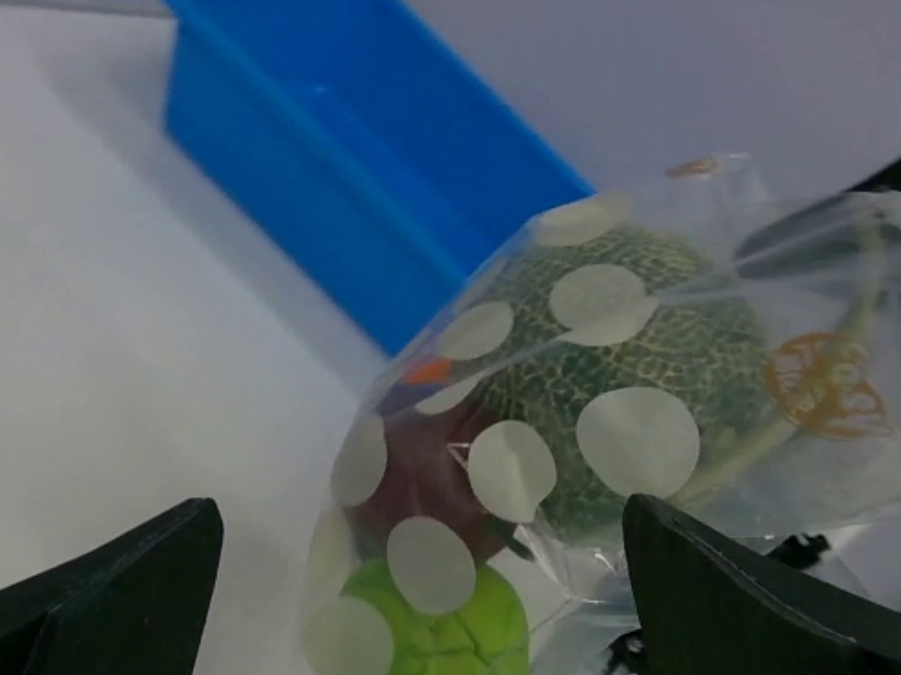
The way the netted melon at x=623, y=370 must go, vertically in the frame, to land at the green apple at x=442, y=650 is down.
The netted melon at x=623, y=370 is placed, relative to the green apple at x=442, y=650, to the right in this shot.
